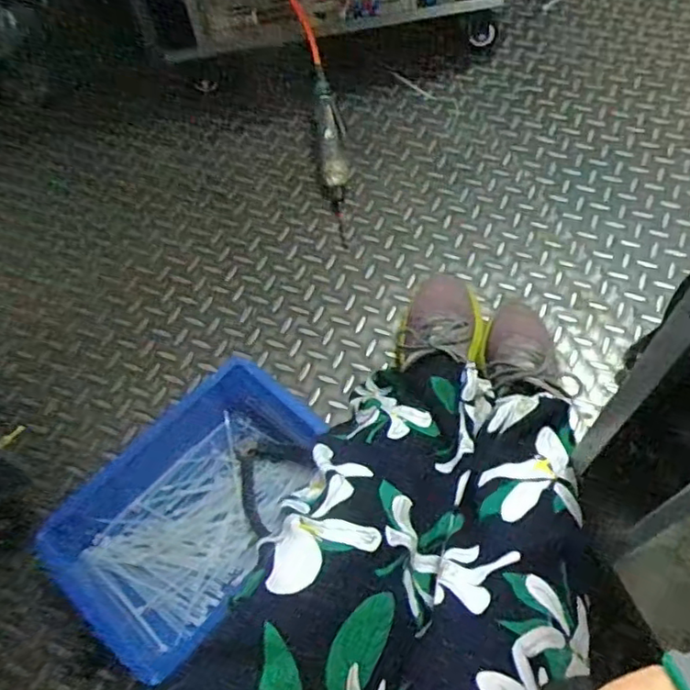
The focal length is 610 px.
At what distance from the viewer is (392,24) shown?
1043 millimetres

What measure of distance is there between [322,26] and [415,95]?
19.2 centimetres

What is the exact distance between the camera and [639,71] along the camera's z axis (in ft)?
3.470

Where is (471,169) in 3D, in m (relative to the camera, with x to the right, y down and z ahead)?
(0.201, -0.279, 0.964)

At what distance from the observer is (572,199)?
92.5 cm

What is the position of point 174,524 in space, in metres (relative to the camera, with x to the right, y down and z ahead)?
(-0.197, 0.208, 0.702)

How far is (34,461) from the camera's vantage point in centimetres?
73.5

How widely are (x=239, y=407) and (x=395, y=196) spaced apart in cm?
41.6

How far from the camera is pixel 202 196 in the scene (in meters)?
1.027

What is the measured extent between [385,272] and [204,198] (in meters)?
0.364

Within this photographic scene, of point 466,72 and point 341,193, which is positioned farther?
point 466,72

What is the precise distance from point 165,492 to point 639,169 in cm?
84.5

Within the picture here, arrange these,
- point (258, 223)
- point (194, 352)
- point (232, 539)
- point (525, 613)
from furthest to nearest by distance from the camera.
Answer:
point (258, 223)
point (194, 352)
point (232, 539)
point (525, 613)

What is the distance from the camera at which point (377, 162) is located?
97.9 cm

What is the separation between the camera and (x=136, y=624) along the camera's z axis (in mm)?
667

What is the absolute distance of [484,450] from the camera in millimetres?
562

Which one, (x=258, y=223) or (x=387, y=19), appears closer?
(x=258, y=223)

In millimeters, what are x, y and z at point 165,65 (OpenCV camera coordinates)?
(-326, -508, 1104)

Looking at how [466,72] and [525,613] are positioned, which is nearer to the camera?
[525,613]

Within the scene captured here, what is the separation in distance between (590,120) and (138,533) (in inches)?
36.71

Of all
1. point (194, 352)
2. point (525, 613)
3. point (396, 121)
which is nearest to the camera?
point (525, 613)

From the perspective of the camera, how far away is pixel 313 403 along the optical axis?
783mm

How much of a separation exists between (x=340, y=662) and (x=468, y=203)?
749mm
